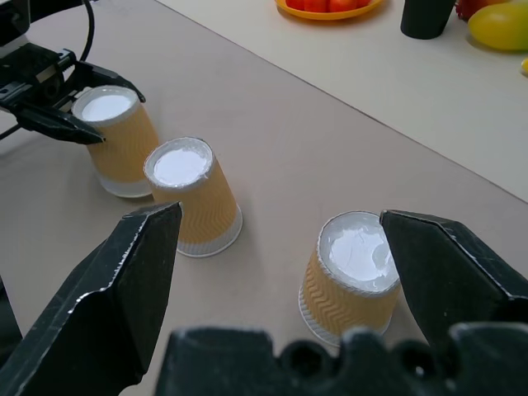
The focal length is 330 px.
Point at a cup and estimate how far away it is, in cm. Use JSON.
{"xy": [351, 285], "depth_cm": 17.4}
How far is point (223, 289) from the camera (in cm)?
26.4
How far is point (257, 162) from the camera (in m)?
0.35
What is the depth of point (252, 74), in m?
0.46
